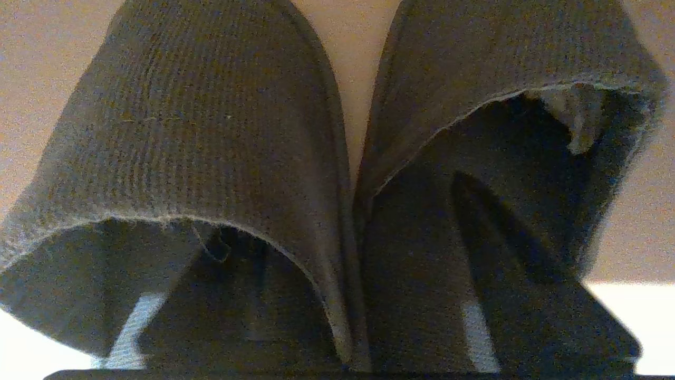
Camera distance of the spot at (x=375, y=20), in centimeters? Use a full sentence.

The spot at (x=375, y=20) is at a depth of 16.5 cm.

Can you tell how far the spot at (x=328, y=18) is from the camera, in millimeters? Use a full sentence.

The camera sees the spot at (x=328, y=18) at a depth of 165 mm.

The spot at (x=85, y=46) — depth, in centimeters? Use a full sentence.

The spot at (x=85, y=46) sits 15.5 cm from the camera.

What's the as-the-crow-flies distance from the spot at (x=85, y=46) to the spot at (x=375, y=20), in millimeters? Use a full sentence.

Measured in 3D, the distance from the spot at (x=85, y=46) to the spot at (x=375, y=20) is 137 mm.

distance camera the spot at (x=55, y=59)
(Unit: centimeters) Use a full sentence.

The camera sees the spot at (x=55, y=59) at a depth of 15.4 cm.

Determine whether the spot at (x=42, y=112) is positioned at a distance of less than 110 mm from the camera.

no

